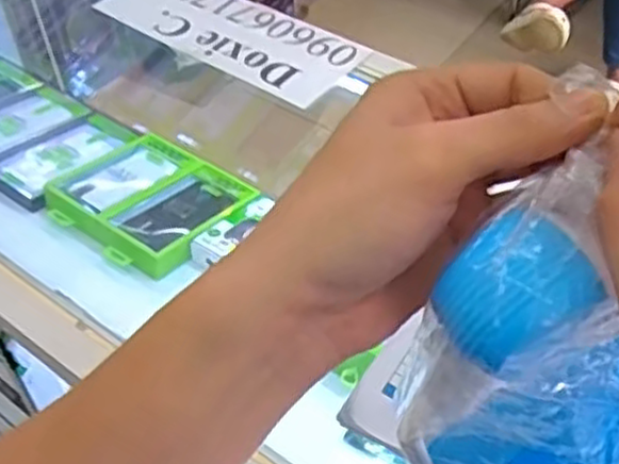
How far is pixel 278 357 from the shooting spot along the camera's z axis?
0.872ft

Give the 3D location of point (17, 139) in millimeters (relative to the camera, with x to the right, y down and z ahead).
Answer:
(-399, -126, 1073)

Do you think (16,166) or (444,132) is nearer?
(444,132)

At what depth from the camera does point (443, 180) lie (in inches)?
9.45

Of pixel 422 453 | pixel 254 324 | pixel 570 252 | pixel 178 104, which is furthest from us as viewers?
pixel 178 104

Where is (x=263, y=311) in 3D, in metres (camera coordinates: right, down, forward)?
(-0.015, 0.026, 0.255)

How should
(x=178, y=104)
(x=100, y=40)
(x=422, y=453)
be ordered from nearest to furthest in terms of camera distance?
(x=422, y=453), (x=178, y=104), (x=100, y=40)

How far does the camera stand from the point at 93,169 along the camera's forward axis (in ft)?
3.314

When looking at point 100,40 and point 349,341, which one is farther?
point 100,40

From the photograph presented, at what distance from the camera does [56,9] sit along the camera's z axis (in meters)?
1.248

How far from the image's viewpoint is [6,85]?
1175mm

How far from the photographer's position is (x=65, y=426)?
28.8 cm

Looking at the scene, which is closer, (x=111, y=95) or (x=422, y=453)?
(x=422, y=453)

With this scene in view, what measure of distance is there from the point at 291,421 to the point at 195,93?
0.552 metres

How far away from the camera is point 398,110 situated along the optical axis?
10.49 inches

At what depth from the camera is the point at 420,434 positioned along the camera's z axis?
0.328m

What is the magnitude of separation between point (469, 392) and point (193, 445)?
98 millimetres

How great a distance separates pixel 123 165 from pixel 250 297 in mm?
804

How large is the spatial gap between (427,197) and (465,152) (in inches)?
0.69

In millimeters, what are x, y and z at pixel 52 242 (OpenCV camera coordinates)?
(-308, 12, 943)

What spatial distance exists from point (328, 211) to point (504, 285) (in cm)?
5.8

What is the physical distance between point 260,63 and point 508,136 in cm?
51.4

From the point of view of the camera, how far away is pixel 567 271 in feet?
0.757
